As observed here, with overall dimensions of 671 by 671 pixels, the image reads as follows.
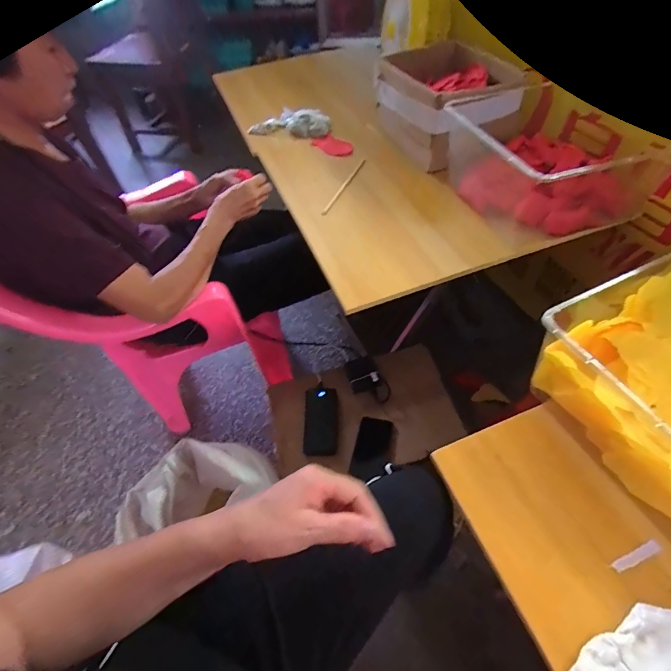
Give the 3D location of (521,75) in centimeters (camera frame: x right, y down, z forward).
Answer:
(39.5, -55.2, 78.2)

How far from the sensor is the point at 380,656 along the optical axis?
0.709m

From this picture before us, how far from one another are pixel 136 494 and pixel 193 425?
0.356 metres

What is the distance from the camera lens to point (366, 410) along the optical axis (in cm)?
85.8

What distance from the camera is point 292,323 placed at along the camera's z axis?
4.181 ft

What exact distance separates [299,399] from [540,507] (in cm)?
58.7

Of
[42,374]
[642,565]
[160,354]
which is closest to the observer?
[642,565]

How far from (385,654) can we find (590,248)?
0.926 metres

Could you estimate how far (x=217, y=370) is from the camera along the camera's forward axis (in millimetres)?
1187

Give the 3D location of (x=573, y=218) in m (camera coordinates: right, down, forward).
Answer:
(0.438, -0.215, 0.680)

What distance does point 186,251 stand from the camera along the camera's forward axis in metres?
0.667

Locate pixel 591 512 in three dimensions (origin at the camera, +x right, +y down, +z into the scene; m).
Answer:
(0.290, 0.200, 0.418)

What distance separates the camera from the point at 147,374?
1072 mm

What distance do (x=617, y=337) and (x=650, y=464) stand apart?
0.527 feet

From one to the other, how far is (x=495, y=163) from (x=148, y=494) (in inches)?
36.08

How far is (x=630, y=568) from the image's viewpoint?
1.275 feet

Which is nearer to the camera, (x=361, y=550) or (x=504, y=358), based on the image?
(x=361, y=550)

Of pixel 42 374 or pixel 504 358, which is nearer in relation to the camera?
pixel 504 358

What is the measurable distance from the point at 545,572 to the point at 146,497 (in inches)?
26.09

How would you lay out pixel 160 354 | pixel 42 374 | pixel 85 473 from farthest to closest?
pixel 42 374
pixel 85 473
pixel 160 354

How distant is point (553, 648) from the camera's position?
350 mm

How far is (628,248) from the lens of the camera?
2.451 feet
